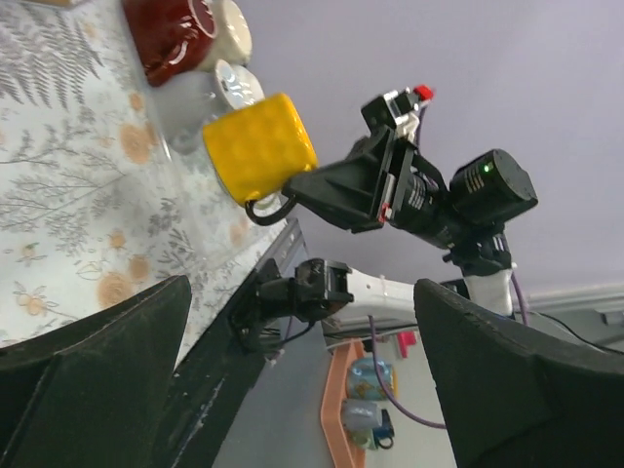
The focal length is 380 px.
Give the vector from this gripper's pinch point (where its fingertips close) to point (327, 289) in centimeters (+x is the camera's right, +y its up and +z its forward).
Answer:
(3.4, -5.6, 39.9)

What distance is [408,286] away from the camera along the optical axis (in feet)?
2.033

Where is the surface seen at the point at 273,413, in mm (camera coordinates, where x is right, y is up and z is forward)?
(-49, -280, 605)

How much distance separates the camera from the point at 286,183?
0.340m

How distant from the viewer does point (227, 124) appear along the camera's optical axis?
0.338m

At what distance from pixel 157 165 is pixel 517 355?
0.451 m

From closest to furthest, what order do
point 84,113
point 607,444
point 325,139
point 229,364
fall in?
point 607,444, point 84,113, point 229,364, point 325,139

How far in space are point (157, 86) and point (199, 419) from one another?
1.286ft

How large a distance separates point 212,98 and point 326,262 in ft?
0.899

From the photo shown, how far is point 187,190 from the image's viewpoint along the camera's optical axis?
1.648 feet

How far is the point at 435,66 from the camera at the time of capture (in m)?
0.690

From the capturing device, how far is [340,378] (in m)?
0.872

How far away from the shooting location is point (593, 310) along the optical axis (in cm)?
77.6

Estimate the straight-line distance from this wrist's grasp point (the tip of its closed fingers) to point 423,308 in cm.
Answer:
4.6

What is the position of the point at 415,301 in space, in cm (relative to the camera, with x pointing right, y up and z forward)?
(4.3, -2.5, 14.6)

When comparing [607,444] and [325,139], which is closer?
[607,444]

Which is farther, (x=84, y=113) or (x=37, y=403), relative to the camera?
(x=84, y=113)

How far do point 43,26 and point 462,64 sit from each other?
24.84 inches

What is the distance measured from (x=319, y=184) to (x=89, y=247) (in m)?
0.215

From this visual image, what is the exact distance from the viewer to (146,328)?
108 mm

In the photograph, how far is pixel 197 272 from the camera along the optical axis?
488 millimetres

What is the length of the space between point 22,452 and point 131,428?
37 millimetres

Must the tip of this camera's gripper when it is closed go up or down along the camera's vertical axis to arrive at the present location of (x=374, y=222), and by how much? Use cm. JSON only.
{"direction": "up", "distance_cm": 3.2}

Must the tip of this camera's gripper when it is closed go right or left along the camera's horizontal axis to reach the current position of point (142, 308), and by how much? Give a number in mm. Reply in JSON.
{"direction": "left", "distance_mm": 44}

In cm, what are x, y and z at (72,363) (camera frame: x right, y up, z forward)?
(-4.6, -2.5, 7.4)

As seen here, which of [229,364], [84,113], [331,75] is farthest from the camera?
[331,75]

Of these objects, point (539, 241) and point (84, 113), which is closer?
point (84, 113)
